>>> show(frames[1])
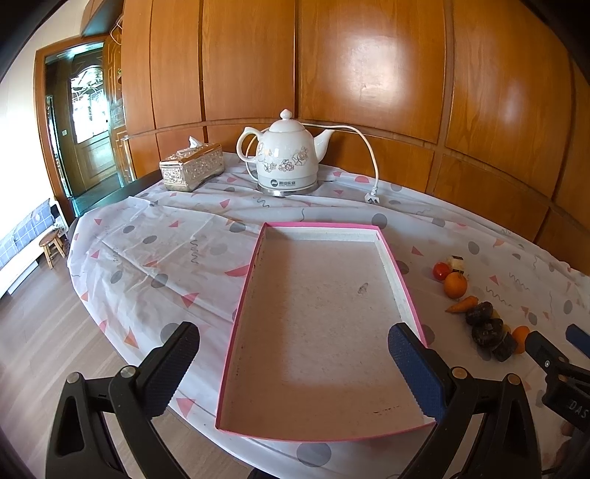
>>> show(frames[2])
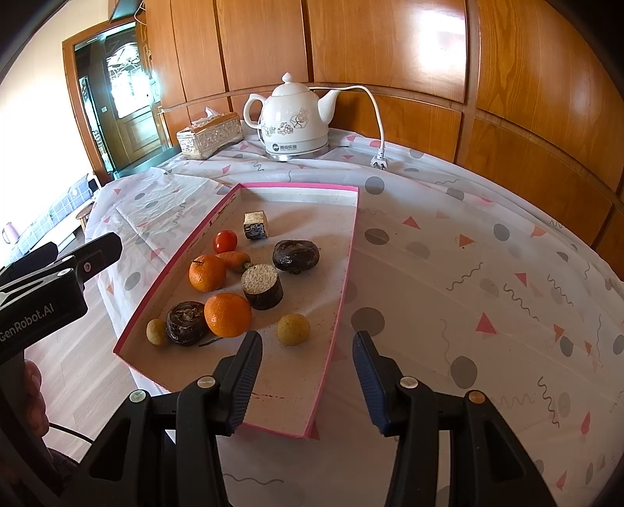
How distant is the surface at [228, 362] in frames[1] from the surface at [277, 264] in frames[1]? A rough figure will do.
17 cm
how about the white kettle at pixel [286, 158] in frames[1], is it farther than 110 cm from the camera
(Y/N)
N
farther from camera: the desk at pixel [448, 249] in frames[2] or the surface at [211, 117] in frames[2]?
The surface at [211, 117] in frames[2]
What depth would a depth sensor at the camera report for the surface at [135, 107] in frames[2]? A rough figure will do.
261 cm
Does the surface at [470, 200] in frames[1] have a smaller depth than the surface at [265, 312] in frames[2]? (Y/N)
N
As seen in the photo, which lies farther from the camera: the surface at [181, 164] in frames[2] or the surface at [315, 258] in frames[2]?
The surface at [181, 164] in frames[2]
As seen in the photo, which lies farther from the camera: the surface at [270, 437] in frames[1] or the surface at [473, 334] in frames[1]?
The surface at [473, 334] in frames[1]
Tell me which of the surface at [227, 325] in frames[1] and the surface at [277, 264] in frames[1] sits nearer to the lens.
The surface at [227, 325] in frames[1]
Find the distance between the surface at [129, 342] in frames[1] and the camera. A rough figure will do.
23 cm
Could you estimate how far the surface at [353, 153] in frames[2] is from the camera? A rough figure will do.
48 cm
